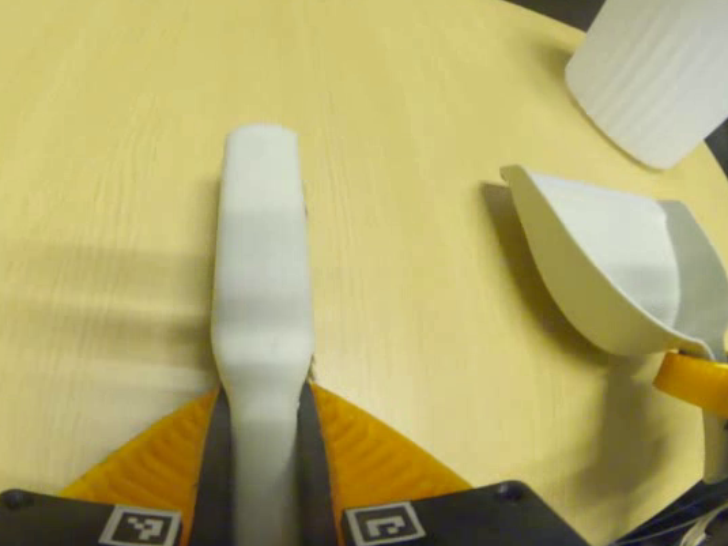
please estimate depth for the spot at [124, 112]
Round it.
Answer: roughly 23 cm
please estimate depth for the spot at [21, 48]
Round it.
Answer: roughly 22 cm
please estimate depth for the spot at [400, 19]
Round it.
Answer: roughly 40 cm
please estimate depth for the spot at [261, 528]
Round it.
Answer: roughly 10 cm
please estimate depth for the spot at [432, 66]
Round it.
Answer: roughly 36 cm
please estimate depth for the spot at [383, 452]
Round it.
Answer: roughly 12 cm
